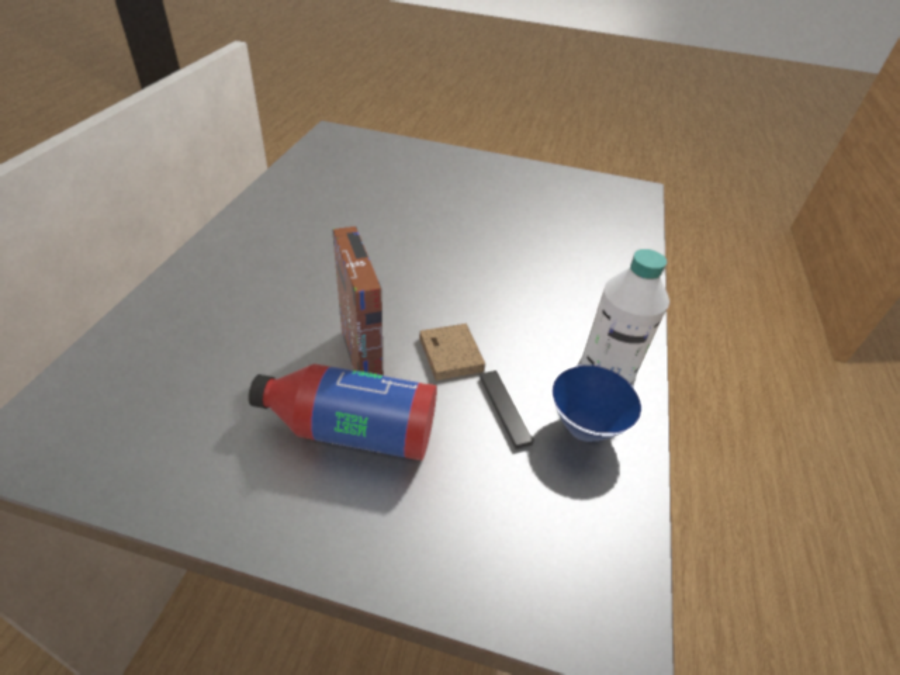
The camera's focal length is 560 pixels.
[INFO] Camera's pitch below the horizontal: 44°
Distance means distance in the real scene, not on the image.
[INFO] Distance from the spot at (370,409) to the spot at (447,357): 139 millimeters
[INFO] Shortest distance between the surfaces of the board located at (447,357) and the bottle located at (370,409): 49 millimeters
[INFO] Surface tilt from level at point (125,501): 0°
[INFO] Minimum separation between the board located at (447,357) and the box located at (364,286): 55 millimeters
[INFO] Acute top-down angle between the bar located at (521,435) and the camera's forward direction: 23°
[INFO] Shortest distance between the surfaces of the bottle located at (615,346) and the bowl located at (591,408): 25 millimeters
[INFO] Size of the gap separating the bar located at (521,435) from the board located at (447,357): 8 millimeters
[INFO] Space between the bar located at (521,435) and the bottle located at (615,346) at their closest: 96 millimeters
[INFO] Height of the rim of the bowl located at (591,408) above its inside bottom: 40 millimeters
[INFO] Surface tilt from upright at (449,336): 90°
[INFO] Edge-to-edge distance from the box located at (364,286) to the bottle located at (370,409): 7 millimeters
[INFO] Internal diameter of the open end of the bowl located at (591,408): 82 millimeters
